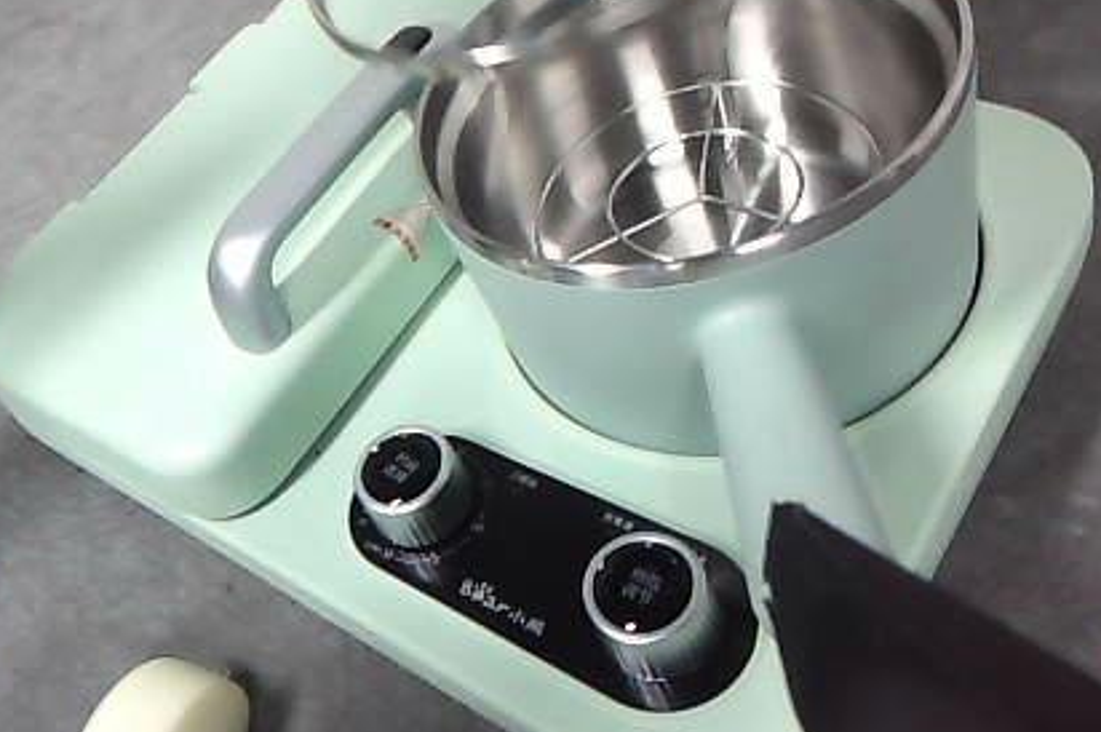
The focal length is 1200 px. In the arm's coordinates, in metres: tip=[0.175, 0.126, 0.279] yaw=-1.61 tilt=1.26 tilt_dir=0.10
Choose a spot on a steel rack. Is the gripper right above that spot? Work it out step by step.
Steel rack: pixel (704, 169)
Where the gripper would land: below the picture
Error right in the picture ≈ 0.045 m
Error up in the picture ≈ 0.209 m
Picture right, in the arm's axes = (cos(yaw), sin(yaw)) = (cos(-1.61), sin(-1.61)) = (-0.039, -0.999)
Picture up, in the arm's axes = (-sin(yaw), cos(yaw)) = (0.999, -0.039)
Move = error right * picture right + error up * picture up = 0.045 * (-0.039, -0.999) + 0.209 * (0.999, -0.039) = (0.207, -0.053) m
Target = tip + move = (0.175, 0.126) + (0.207, -0.053) = (0.382, 0.073) m
Length of the move = sqrt(0.207^2 + (-0.053)^2) = 0.214 m
Lined up (within 0.02 m)? 0.214 >= 0.02, so no
